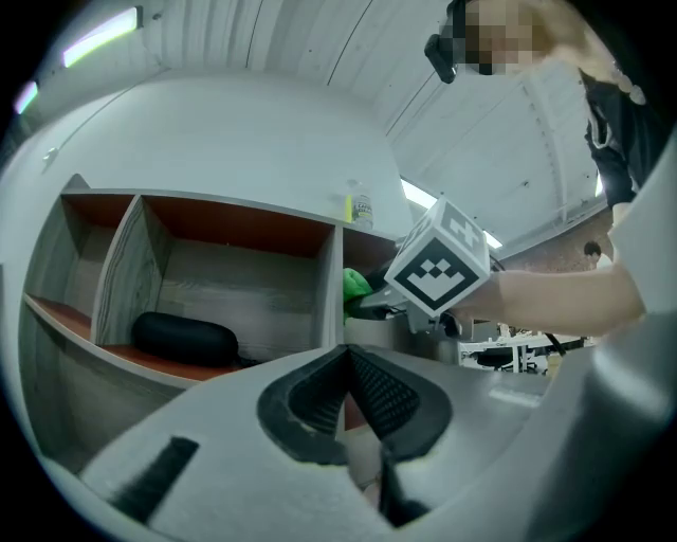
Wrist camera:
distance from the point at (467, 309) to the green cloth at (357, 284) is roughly 0.141 m
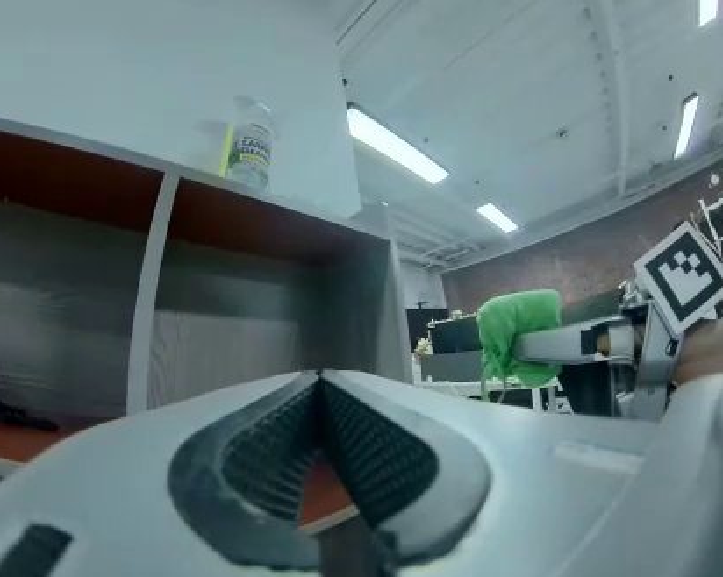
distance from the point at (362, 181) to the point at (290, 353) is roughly 2.628 m
